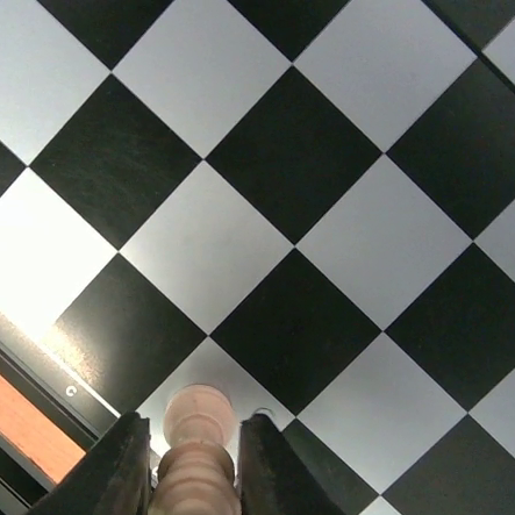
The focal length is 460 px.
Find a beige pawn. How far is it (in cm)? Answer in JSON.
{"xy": [194, 508], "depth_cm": 7.4}
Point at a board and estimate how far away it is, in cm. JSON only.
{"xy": [292, 206], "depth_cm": 11.4}
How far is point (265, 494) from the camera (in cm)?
6.4
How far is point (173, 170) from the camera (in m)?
0.114
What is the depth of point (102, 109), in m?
0.113
